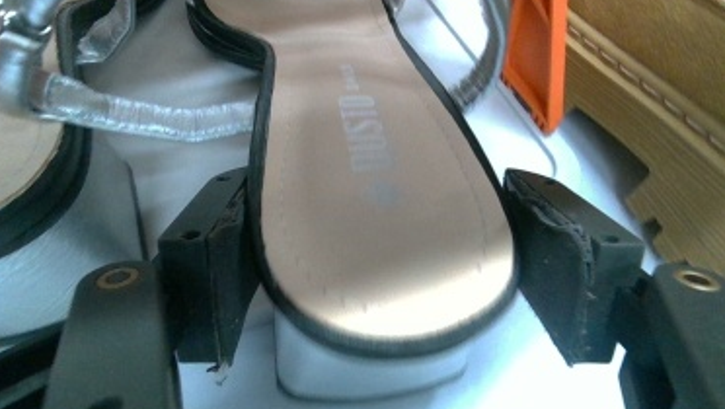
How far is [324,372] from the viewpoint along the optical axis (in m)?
0.112

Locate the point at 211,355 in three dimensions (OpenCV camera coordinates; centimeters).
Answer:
(-2.7, 2.7, 7.3)

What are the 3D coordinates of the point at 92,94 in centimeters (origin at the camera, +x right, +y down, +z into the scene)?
(-6.3, -2.6, 9.7)

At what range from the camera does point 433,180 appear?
0.087 m

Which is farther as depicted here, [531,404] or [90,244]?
[531,404]

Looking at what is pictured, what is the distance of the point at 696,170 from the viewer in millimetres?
134

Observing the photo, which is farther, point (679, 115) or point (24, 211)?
point (679, 115)

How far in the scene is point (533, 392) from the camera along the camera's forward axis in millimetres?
126

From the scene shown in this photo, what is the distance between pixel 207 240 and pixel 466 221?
0.154 feet

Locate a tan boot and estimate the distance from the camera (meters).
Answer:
(681, 96), 0.138 meters

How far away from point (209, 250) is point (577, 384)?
4.63 inches

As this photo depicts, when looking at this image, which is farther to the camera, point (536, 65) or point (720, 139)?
point (536, 65)

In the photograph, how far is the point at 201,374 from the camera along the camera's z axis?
0.119 metres

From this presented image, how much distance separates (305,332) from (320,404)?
62mm

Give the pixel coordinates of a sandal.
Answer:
(381, 166)

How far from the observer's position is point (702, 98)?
0.132m

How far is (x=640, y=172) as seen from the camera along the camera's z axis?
0.176 m

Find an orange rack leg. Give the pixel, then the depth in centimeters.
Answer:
(533, 49), 16.3 centimeters

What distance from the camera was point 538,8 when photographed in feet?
0.501

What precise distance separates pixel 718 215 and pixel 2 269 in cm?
19.0
